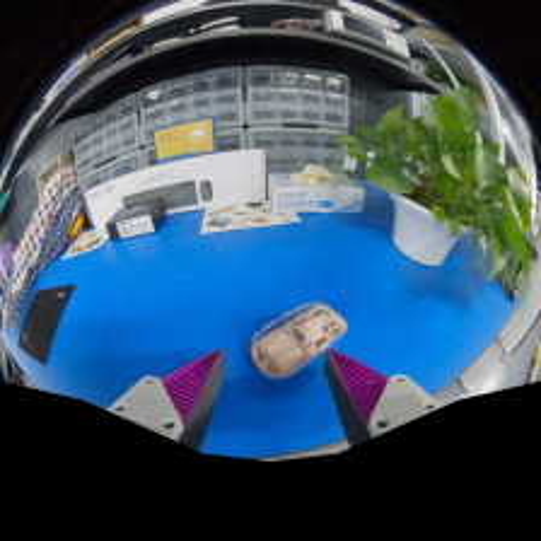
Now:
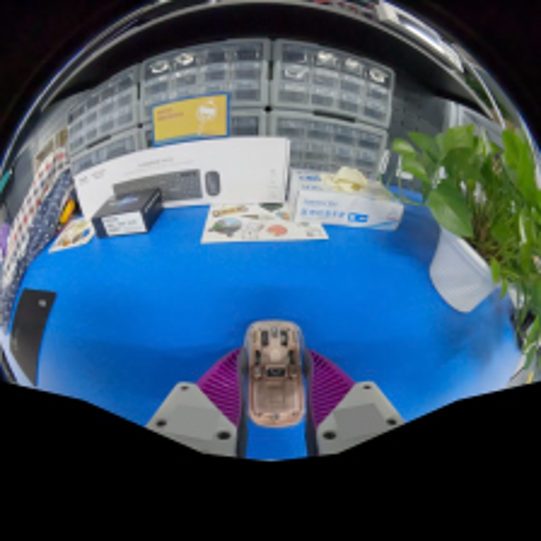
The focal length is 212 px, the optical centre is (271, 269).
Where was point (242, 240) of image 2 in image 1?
[232, 229]
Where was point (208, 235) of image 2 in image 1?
[205, 229]
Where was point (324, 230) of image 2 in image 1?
[298, 217]
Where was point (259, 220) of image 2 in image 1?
[245, 215]
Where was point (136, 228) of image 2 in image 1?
[146, 229]
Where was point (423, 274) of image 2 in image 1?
[387, 239]
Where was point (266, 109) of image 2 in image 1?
[244, 127]
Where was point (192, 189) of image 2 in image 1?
[189, 197]
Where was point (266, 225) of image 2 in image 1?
[251, 218]
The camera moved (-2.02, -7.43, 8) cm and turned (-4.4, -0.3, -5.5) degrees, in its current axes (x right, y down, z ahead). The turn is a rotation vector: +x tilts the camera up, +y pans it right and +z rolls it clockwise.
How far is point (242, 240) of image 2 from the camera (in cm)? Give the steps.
Match in image 1: (232, 229)
Lens distortion: small
With the camera's turn undone = (232, 229) rotated by (4.4, 0.3, 5.5) degrees = (237, 208)
Disparity in y = 208 - 240 = -32 px
Pixels from centre = 208 - 269 = -61 px
Depth = (focal length · move down - pixels from centre · move ahead) / disparity = (212 · (-7.43) - (-61) · 8) / (-32) = (-1575.16 - (-488)) / (-32) = -1087.16 / (-32) = 34.0 cm
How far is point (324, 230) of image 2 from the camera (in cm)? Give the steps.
Match in image 1: (298, 217)
Lens distortion: small
With the camera's turn undone = (298, 217) rotated by (4.4, 0.3, 5.5) degrees = (305, 202)
Disparity in y = 202 - 230 = -28 px
Pixels from centre = 202 - 269 = -67 px
Depth = (focal length · move down - pixels from centre · move ahead) / disparity = (212 · (-7.43) - (-67) · 8) / (-28) = (-1575.16 - (-536)) / (-28) = -1039.16 / (-28) = 37.1 cm
